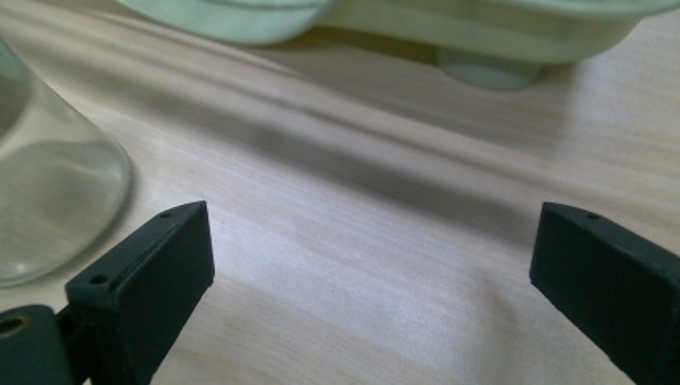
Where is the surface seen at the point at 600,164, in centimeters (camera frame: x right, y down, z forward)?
(10.2, -1.1, 13.5)

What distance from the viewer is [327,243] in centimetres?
12.0

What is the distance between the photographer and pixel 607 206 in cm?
12.5

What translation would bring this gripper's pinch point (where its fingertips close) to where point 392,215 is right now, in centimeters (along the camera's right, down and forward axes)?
(1.0, 0.2, 1.2)

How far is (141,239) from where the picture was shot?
6.8cm

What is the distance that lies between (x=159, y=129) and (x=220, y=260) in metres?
0.069

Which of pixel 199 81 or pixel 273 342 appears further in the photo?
pixel 199 81

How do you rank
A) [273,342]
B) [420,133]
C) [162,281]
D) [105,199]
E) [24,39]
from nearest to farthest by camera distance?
[162,281], [273,342], [105,199], [420,133], [24,39]

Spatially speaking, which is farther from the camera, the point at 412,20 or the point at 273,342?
the point at 412,20

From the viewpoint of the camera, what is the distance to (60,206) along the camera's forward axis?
4.75 inches

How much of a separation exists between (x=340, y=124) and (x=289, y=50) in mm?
55

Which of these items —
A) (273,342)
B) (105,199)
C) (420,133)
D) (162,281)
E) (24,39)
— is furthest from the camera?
(24,39)

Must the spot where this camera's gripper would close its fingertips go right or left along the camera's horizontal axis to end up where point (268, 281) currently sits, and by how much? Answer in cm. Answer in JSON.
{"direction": "left", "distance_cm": 3.2}

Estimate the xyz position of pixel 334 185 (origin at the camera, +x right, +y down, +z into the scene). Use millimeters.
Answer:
(-2, -3, 132)

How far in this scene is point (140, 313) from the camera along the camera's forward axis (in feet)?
0.198

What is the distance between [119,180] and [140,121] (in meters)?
0.033

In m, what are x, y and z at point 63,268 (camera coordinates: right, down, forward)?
(-0.092, 0.025, 0.115)

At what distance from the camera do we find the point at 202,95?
0.158 metres

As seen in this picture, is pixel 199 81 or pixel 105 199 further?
pixel 199 81

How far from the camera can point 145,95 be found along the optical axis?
0.520 feet

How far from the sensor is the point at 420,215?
0.125 meters

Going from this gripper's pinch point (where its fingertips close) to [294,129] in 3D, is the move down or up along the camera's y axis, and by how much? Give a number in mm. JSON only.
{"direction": "up", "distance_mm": 33}

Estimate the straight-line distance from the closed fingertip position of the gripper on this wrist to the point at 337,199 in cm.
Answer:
1.9

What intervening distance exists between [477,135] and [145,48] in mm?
167

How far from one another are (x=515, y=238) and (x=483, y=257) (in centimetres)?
1.4

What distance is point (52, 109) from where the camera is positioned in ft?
0.453

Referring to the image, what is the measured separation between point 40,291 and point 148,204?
0.041 meters
